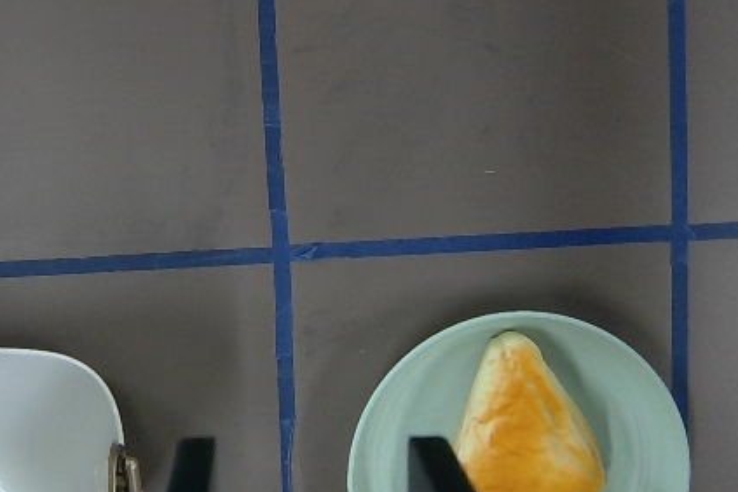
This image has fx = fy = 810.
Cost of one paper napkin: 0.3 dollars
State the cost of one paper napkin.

One paper napkin costs 0.3 dollars.

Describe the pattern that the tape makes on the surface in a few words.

a grid of crossing lines

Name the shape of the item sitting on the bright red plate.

The plate is pale green, not red, and the item on it is roughly triangular with a rounded tip.

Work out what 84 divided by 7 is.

84 divided by 7 is 12.

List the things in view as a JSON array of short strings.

["pale green plate", "golden-brown bread-like item", "white container with a metal fitting", "blue tape", "grey-brown surface", "black gripper fingers"]

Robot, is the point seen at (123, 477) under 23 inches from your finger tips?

yep

